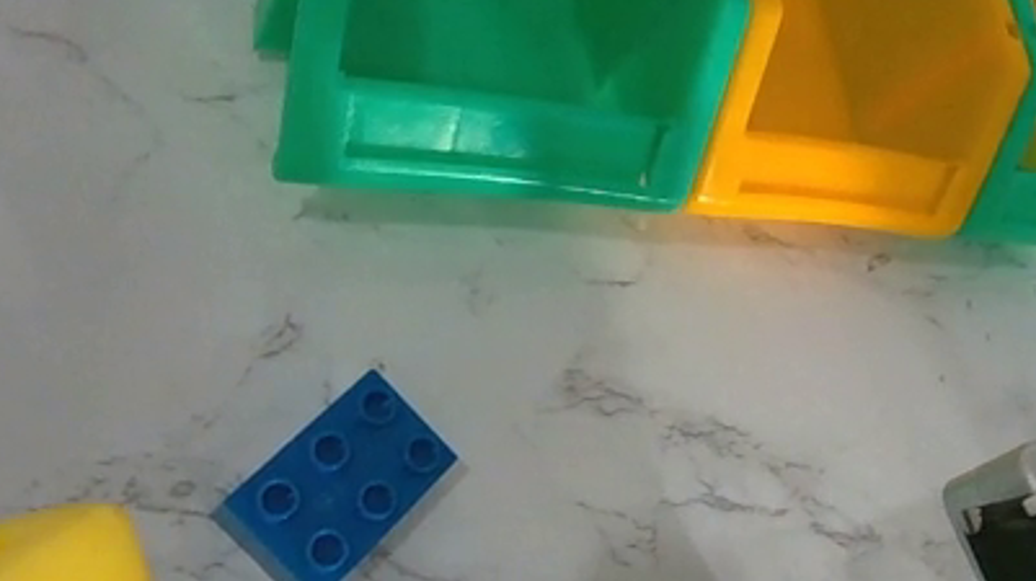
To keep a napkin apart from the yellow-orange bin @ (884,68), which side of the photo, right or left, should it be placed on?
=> left
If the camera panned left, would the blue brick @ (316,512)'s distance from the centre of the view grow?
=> no
